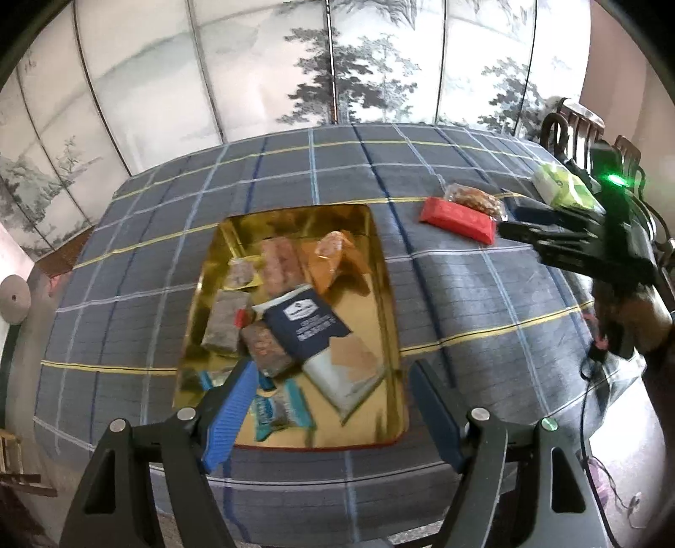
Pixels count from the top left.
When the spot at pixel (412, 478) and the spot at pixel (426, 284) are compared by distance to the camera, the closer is the spot at pixel (412, 478).
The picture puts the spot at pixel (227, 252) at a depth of 11.1 inches.
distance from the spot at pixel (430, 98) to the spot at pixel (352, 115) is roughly 15.0 inches
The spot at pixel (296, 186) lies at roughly 15.2 inches from the camera.
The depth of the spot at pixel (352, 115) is 34.8 inches.
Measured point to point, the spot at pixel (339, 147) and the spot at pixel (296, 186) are 6.1 inches apart.
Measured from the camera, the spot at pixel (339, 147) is 18.1 inches away.
